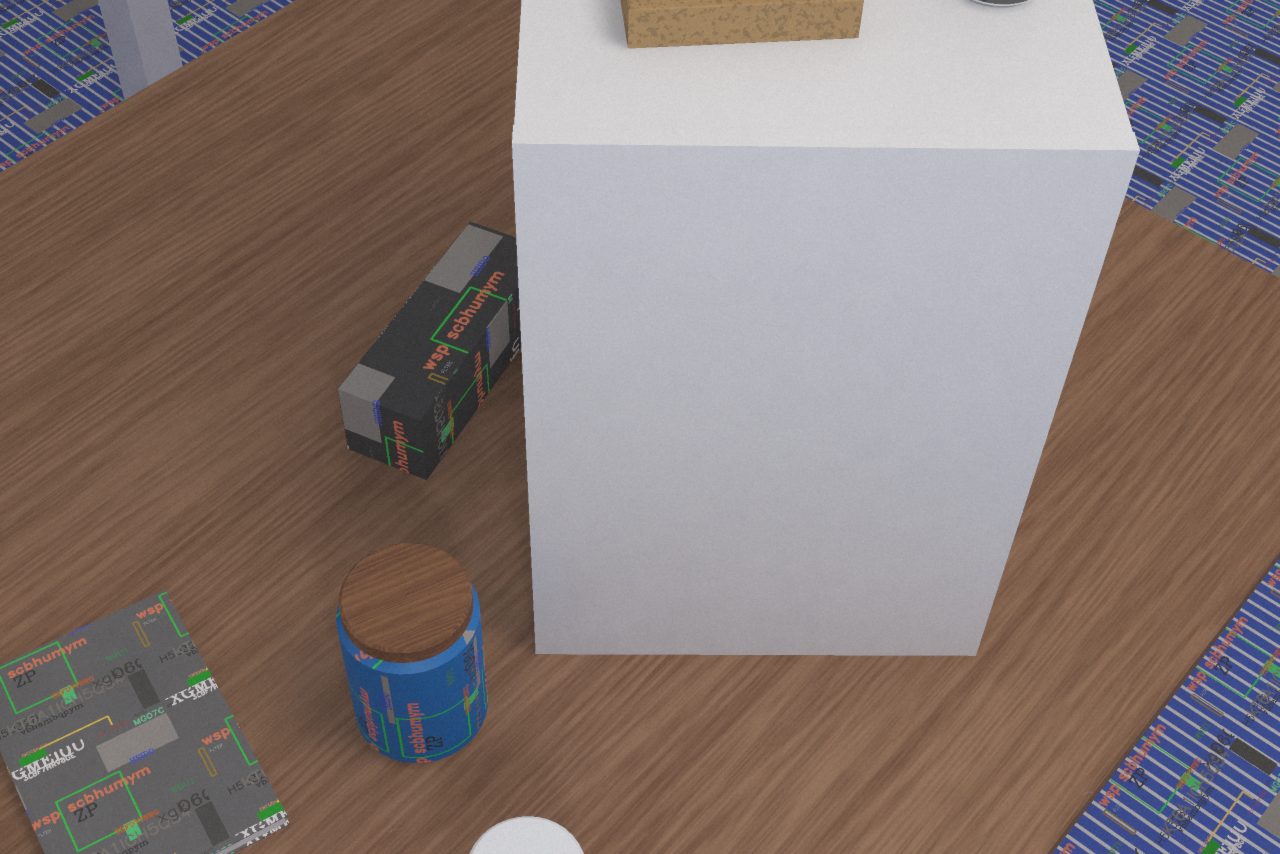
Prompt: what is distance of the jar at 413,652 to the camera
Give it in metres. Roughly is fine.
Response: Approximately 1.0 m.

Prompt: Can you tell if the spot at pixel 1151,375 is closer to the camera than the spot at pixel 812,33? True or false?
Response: false

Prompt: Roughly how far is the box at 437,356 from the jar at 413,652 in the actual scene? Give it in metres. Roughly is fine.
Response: They're about 0.3 m apart.

